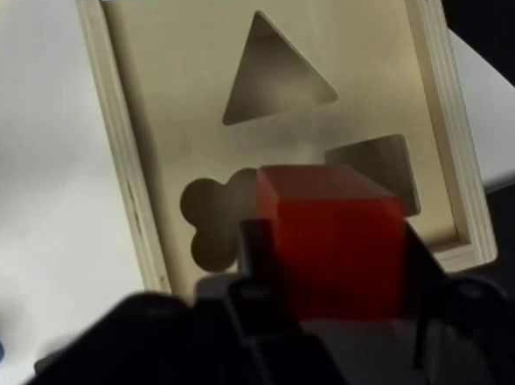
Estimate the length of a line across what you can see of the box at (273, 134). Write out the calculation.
True span ≈ 14.0 cm
Edges: (116, 171), (461, 90)
Apparent span = √((461 − 116)² + (171 − 90)²) = 354 px
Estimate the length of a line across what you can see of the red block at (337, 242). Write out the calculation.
True span ≈ 3.1 cm
Edges: (272, 242), (406, 242)
Apparent span = 406 − 272 = 134 px
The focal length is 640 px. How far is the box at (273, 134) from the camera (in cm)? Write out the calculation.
Distance = focal length × true span / apparent span = 640 × 14.0 / 354 = 25.3 cm
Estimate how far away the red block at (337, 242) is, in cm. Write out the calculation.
Distance = focal length × true span / apparent span = 640 × 3.1 / 134 = 14.8 cm
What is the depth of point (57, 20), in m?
0.372
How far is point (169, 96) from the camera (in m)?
0.251
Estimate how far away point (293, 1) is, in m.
0.257
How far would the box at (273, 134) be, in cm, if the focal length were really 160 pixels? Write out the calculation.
Distance = focal length × true span / apparent span = 160 × 14.0 / 354 = 6.3 cm
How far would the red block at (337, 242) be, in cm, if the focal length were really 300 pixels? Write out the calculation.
Distance = focal length × true span / apparent span = 300 × 3.1 / 134 = 6.9 cm
